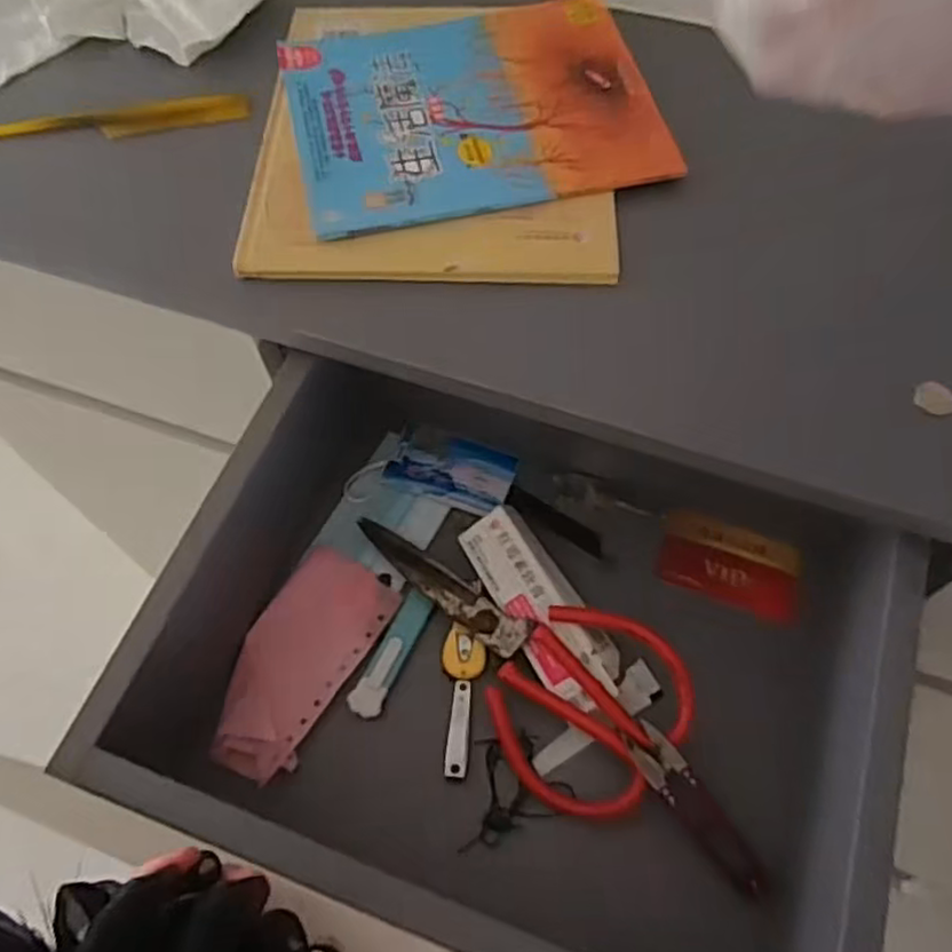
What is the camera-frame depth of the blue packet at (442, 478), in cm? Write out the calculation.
Opposite edges: (395, 452), (509, 492)
True span across the view ≈ 8.3 cm
Span in the image = √((509 − 395)² + (492 − 452)²) = 121 px
Focal length ≈ 780 px
Depth = focal length × true span ÷ span in the image = 780 × 8.3 ÷ 121 = 53.5 cm
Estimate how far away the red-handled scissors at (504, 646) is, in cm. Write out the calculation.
Opposite edges: (376, 522), (559, 811)
True span across the view ≈ 20.4 cm
Span in the image = √((559 − 376)² + (811 − 522)²) = 342 px
Depth = focal length × true span ÷ span in the image = 780 × 20.4 ÷ 342 = 46.5 cm
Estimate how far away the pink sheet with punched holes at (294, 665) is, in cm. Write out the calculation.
Opposite edges: (361, 563), (225, 768)
True span across the view ≈ 14.9 cm
Span in the image = √((361 − 225)² + (768 − 563)²) = 246 px
Depth = focal length × true span ÷ span in the image = 780 × 14.9 ÷ 246 = 47.2 cm
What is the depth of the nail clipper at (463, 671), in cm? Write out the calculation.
Opposite edges: (469, 632), (443, 774)
True span across the view ≈ 8.5 cm
Span in the image = √((469 − 443)² + (774 − 632)²) = 144 px
Depth = focal length × true span ÷ span in the image = 780 × 8.5 ÷ 144 = 46.0 cm
